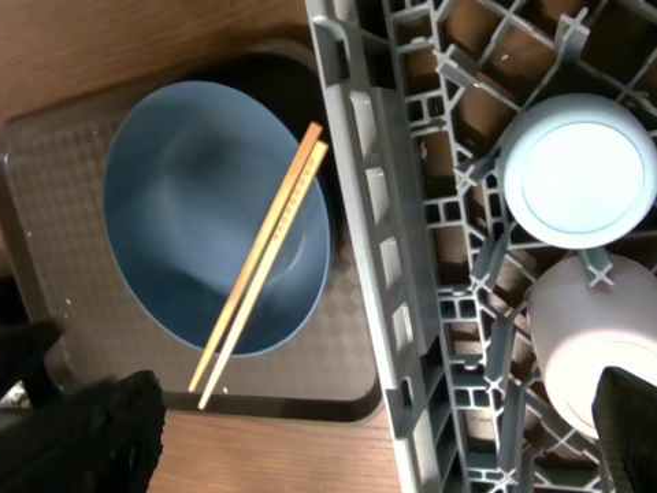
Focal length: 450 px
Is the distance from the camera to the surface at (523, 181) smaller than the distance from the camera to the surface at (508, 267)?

Yes.

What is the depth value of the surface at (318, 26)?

8.2 inches.

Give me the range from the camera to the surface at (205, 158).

14.3 inches.

